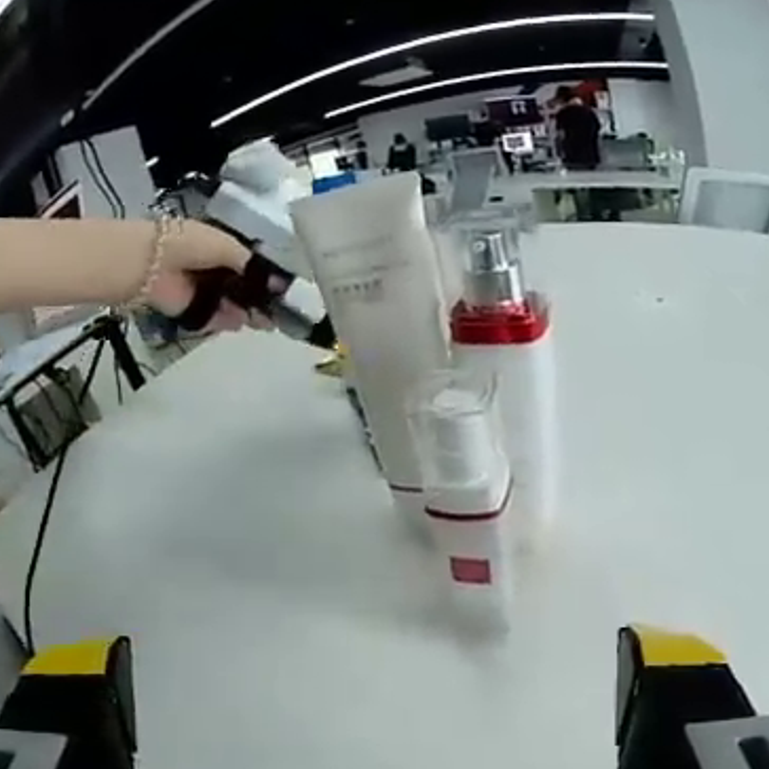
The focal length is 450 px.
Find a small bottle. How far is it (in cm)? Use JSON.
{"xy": [453, 404], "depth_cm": 13.1}
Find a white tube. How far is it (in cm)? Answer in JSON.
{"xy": [364, 231], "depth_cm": 17.2}
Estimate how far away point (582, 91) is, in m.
3.732
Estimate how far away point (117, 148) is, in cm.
344.6
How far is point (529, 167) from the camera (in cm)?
278.4
